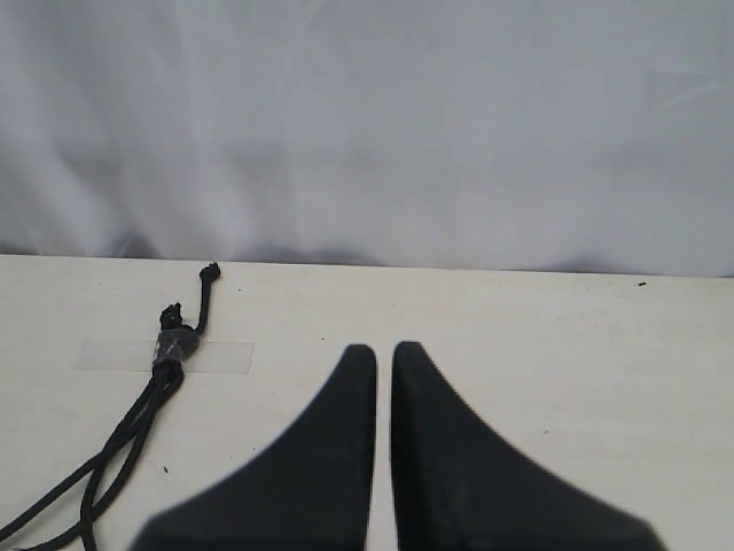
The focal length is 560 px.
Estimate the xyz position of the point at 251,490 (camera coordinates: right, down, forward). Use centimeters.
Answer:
(-1.2, 2.6, 6.2)

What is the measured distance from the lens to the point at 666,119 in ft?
1.383

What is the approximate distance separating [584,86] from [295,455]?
0.405 meters

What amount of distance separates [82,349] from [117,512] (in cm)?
15.9

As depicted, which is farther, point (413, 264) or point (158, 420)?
point (413, 264)

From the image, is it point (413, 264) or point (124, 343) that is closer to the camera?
point (124, 343)

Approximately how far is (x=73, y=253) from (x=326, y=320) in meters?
0.282

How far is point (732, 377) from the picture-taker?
0.423 metres

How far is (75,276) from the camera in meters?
0.548

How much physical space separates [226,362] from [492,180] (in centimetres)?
26.3

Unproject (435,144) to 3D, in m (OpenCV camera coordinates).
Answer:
(0.056, -0.086, 0.453)

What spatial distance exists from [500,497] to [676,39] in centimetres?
41.4

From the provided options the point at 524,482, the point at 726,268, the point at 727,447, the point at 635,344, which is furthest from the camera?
the point at 726,268

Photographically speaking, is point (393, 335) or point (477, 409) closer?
point (477, 409)

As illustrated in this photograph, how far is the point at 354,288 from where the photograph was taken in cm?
51.6

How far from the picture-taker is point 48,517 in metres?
0.362

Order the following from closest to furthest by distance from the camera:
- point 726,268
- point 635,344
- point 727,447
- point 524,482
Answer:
1. point 524,482
2. point 727,447
3. point 635,344
4. point 726,268

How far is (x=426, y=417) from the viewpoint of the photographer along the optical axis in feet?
0.276

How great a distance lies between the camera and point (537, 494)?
63 millimetres

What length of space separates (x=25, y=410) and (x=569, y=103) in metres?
0.465

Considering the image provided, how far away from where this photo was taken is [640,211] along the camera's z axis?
1.561ft

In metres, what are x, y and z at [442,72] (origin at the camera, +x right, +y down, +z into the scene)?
(0.056, -0.131, 0.415)

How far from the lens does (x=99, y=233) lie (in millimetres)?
559
